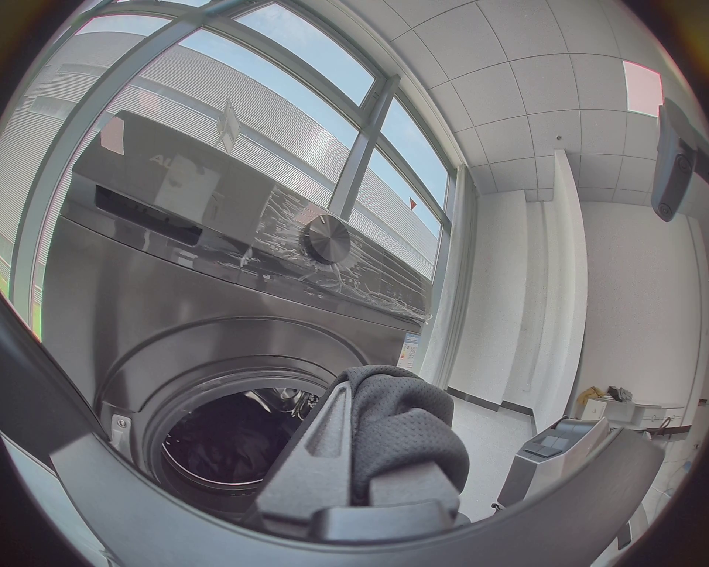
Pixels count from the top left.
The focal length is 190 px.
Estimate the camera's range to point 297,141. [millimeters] ~945 millimeters.
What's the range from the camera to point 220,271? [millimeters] ~156 millimeters.
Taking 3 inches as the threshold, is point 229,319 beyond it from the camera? Yes.
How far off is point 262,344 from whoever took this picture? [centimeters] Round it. ~20 centimeters.
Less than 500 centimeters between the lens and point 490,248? Yes.
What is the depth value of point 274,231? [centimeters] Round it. ~18 centimeters.
